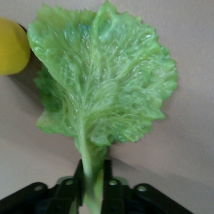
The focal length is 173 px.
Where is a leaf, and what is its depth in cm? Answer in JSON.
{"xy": [102, 85], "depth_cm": 12.4}
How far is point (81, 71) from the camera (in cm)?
12.4
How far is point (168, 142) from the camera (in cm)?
14.4
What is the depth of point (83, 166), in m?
0.134
